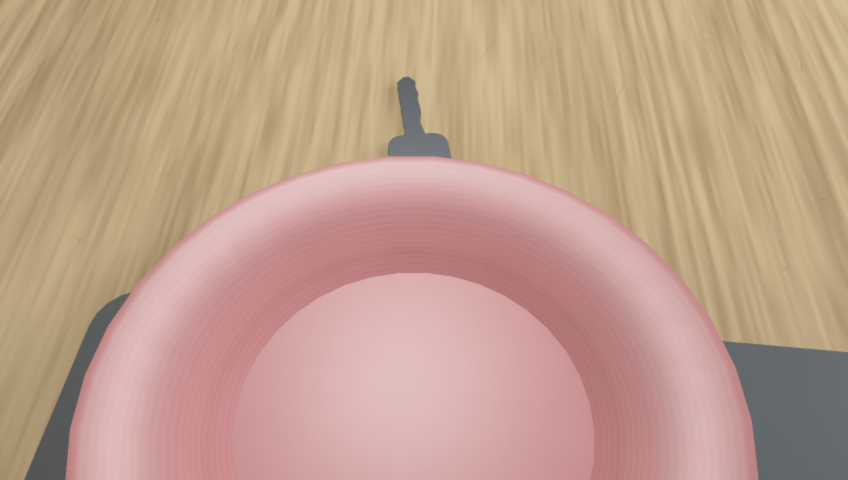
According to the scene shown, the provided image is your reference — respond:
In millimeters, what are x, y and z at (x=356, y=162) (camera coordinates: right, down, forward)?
(-22, -25, 251)

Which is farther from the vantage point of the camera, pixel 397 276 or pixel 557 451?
pixel 397 276

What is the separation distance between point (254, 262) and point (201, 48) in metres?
0.124

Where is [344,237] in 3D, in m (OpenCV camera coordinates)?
(-0.025, -0.001, 0.241)

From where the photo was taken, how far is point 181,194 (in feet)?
0.871

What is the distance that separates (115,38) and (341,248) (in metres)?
0.154

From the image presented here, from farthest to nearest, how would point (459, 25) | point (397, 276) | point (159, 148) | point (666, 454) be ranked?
point (459, 25)
point (159, 148)
point (397, 276)
point (666, 454)

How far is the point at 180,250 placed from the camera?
0.228 m

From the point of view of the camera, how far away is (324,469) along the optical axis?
0.201 m

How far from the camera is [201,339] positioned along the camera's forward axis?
0.217m

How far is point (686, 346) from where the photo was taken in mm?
213

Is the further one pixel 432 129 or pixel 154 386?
pixel 432 129

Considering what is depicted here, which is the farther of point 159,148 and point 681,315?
point 159,148

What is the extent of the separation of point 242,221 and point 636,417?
5.06 inches

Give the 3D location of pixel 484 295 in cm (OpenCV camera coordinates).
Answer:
(1.9, 1.7, 23.6)

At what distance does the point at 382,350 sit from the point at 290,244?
0.045m

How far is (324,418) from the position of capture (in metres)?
0.210

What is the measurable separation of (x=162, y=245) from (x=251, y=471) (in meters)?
0.088

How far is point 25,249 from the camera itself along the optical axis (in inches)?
9.84

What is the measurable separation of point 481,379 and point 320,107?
13.0cm

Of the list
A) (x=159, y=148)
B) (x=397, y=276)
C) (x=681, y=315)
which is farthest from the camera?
(x=159, y=148)

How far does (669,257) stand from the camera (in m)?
0.253

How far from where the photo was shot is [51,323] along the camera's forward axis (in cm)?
23.3
